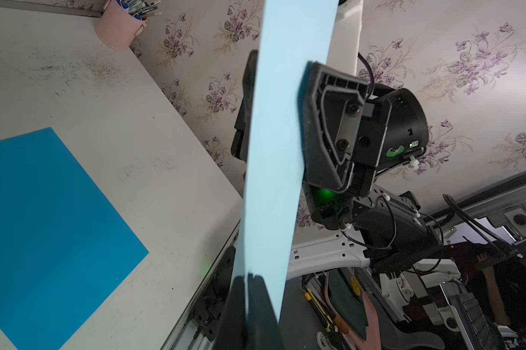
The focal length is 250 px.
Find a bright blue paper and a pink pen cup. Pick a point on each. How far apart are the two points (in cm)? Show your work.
Bright blue paper: at (7, 208), depth ≈ 38.1 cm
Pink pen cup: at (120, 28), depth ≈ 69.5 cm
Offset across the image ≈ 39.0 cm
Depth offset = 69.5 - 38.1 = 31.4 cm
Total distance = √(offset across the image² + depth offset²) = √(39.0² + 31.4²) = 50.1 cm
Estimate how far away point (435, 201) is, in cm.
67.4
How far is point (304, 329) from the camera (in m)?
0.709
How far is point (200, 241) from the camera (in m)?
0.612
